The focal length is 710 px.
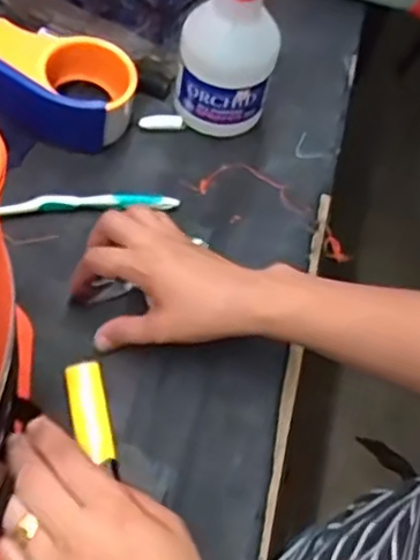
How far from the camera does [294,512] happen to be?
118.5cm

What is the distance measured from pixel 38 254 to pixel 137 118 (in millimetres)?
164

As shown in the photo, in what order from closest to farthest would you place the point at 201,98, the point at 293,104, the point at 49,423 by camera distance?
the point at 49,423 < the point at 201,98 < the point at 293,104

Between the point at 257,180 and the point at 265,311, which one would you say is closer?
the point at 265,311

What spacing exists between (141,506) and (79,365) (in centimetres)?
15.7

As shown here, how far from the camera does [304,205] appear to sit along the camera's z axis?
0.577m

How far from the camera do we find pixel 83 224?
1.803ft

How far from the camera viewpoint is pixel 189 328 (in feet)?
1.542

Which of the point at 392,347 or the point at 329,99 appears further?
the point at 329,99

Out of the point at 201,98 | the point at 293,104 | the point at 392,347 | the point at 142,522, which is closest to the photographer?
the point at 142,522

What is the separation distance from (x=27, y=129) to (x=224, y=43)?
180mm

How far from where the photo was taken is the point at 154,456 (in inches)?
19.16

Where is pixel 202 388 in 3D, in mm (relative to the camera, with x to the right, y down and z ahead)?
(-6, 73, 500)

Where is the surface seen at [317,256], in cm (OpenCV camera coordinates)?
(8.4, -2.0, 56.5)

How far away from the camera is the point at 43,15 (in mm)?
628

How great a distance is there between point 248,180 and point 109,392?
20.9 centimetres

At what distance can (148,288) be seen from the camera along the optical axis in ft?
1.540

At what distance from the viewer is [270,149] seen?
61.5 cm

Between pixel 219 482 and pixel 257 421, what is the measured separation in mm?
47

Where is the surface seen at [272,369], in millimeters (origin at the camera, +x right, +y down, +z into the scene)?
(42, 59, 495)

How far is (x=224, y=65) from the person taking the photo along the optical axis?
0.542 m

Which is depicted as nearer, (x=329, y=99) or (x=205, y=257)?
(x=205, y=257)

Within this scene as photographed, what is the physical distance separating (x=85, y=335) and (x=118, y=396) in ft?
0.174
